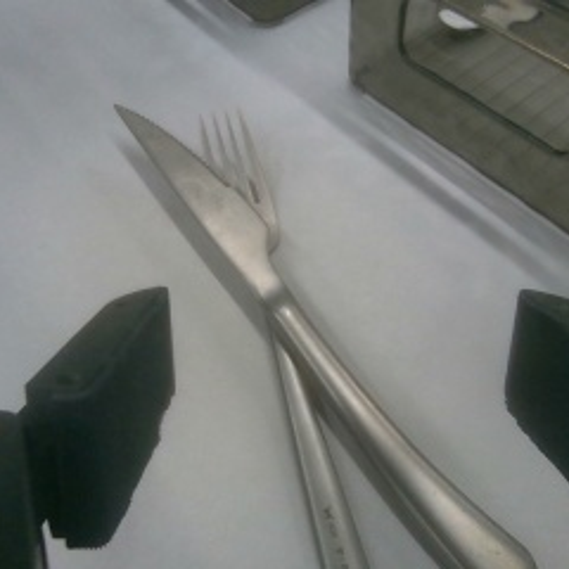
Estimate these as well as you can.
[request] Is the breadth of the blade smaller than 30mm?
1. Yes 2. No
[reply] 1
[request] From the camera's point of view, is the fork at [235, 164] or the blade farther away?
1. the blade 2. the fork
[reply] 2
